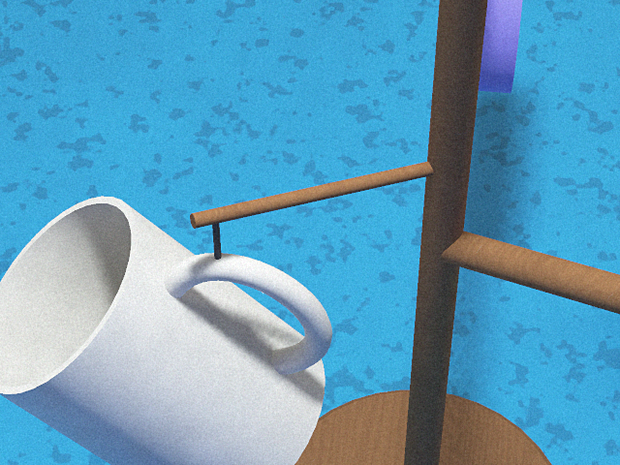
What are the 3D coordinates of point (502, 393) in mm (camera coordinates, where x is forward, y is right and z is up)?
(917, 95, -79)

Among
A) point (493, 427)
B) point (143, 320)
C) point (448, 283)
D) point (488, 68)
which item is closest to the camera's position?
point (143, 320)

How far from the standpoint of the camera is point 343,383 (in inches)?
36.25

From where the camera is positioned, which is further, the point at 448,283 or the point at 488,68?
the point at 488,68

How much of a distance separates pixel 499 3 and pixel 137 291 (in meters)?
0.227

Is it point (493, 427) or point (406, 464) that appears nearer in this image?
point (406, 464)

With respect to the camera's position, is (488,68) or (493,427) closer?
(488,68)

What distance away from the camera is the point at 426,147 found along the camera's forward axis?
1.014 meters

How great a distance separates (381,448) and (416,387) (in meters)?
0.124

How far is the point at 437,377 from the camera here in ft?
2.474

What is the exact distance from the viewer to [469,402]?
897 millimetres

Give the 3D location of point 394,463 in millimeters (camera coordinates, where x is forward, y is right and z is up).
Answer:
(876, 40, -109)

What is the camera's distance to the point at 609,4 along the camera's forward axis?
3.546 feet

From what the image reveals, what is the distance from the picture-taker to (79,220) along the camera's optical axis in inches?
27.50

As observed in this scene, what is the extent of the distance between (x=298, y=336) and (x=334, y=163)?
0.302 m

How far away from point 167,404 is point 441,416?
0.532 ft

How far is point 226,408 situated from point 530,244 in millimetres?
339

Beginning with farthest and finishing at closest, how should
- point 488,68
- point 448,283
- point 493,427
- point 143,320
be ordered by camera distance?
1. point 493,427
2. point 488,68
3. point 448,283
4. point 143,320

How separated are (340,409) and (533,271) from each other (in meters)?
0.252

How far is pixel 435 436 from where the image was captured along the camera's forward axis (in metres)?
0.792

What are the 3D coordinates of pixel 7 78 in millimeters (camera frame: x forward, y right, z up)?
(1045, -170, 86)

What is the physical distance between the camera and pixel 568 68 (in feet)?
3.445

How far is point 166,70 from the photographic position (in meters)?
1.049
